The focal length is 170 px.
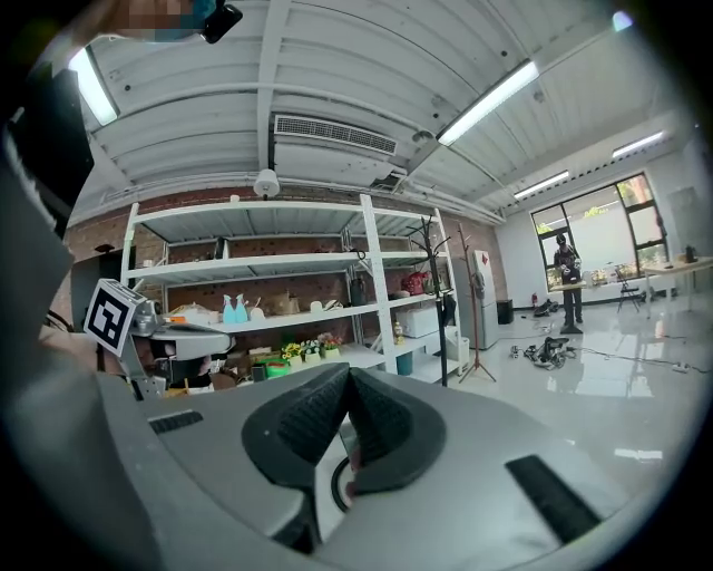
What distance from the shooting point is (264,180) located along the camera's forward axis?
107.9cm

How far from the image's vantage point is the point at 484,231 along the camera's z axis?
11.664 feet

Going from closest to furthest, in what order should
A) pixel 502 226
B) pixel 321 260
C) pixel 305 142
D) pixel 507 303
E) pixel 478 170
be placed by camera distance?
pixel 321 260, pixel 305 142, pixel 478 170, pixel 507 303, pixel 502 226

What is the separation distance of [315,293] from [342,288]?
1.022 feet

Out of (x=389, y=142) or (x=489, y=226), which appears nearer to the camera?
(x=389, y=142)

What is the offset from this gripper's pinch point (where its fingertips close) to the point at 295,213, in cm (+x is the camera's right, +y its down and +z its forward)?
(-48.2, -65.0, 118.2)

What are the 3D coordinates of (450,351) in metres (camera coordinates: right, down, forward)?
(1.153, 0.798, 1.781)

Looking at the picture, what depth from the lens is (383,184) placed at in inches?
85.02

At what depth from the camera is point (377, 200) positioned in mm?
2248

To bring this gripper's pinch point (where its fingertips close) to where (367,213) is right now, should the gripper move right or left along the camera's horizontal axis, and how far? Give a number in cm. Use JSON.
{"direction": "right", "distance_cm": 11.3}

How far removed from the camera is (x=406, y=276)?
2245 millimetres

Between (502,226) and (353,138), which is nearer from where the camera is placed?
(353,138)

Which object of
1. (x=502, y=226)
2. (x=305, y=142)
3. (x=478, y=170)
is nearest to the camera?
(x=305, y=142)

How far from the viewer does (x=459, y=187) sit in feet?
8.710

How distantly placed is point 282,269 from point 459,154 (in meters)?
2.792

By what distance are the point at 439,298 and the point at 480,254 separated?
5.086 ft

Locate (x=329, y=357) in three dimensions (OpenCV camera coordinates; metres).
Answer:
(-0.216, 0.610, 1.349)

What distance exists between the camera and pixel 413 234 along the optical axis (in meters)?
2.259

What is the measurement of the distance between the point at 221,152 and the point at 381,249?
227.2 centimetres

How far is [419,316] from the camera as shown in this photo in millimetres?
1563

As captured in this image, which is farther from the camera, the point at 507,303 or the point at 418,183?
the point at 507,303

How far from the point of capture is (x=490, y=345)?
210.0 cm

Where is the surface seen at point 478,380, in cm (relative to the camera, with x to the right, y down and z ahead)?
(133.2, 102.7, 142.1)

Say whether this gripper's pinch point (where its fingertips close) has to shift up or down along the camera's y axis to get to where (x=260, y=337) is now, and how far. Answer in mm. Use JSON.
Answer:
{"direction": "down", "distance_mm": 464}

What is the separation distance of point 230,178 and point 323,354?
205.2 cm

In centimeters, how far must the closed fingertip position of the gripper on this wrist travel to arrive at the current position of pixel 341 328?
180.0

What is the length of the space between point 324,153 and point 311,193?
0.551 meters
